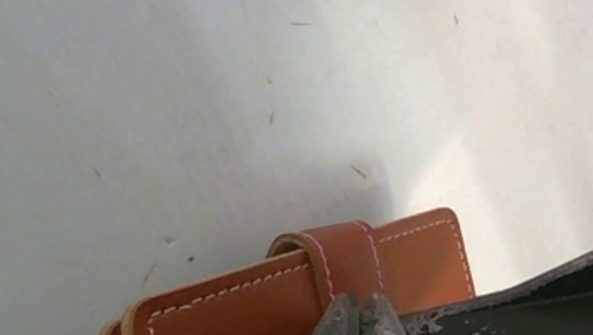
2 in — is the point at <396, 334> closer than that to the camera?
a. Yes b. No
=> b.
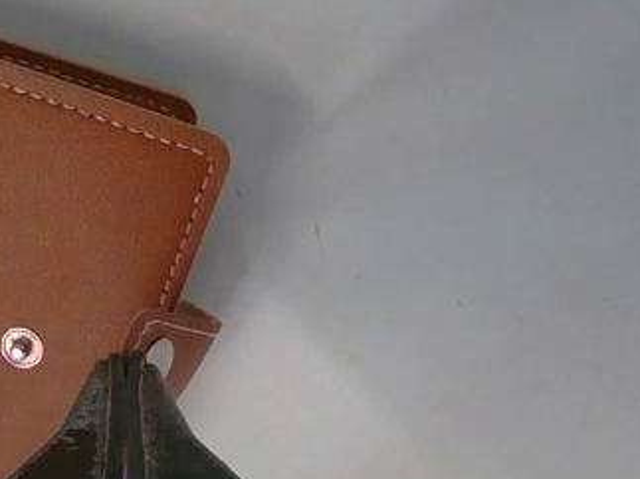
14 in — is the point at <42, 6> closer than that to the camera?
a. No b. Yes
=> b.
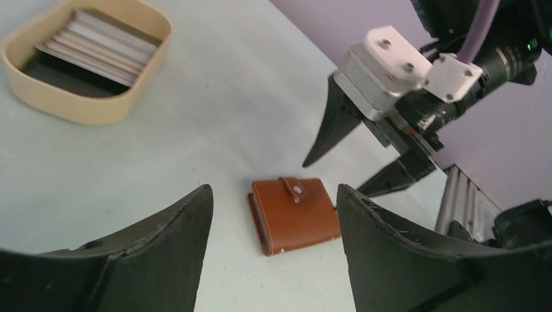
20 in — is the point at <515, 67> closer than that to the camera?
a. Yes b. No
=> a.
